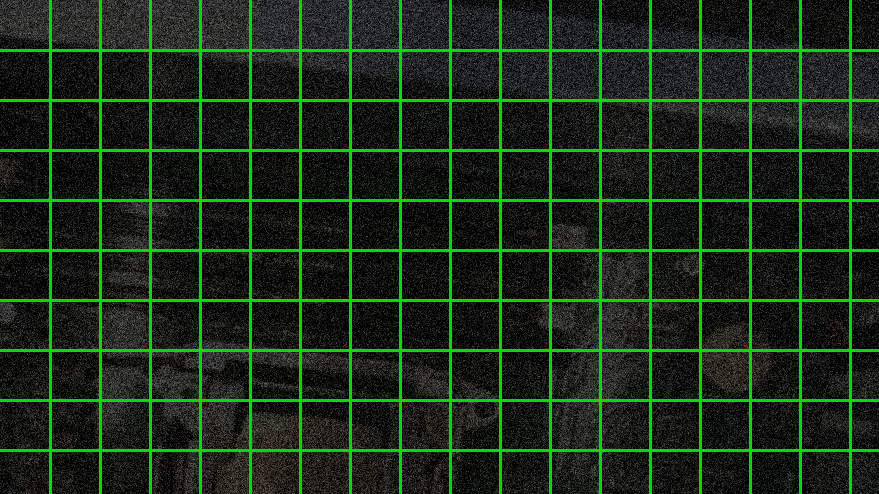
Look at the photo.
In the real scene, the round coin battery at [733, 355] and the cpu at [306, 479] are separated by 0.12 m, point to point.
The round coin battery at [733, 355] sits 0.21 m from the camera.
